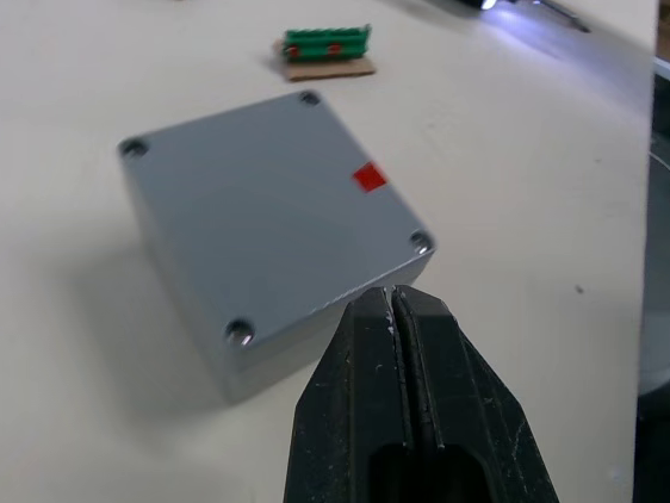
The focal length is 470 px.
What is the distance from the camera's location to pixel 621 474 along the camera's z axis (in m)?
0.171

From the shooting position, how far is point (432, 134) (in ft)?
0.806

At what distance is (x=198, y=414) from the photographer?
15.0 cm

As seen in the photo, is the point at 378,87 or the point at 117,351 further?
the point at 378,87

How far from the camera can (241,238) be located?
0.131 metres

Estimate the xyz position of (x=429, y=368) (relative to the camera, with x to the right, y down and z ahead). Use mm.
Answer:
(14, 17, 66)

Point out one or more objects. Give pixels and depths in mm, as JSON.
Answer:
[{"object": "lid", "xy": [262, 206], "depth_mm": 138}]

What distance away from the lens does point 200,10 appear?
0.260 m

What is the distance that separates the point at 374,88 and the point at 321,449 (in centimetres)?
22.8

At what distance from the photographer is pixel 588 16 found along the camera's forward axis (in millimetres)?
349

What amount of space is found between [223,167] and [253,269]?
3.7cm

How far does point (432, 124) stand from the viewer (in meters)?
0.250

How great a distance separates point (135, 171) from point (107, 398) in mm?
71

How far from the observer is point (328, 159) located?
0.154m

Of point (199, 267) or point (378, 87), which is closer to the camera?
point (199, 267)

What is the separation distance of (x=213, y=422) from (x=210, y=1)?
22.9 cm

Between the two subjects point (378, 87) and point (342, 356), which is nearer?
point (342, 356)

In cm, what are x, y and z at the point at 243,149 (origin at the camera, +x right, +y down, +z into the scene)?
(-2.9, -3.2, 14.9)
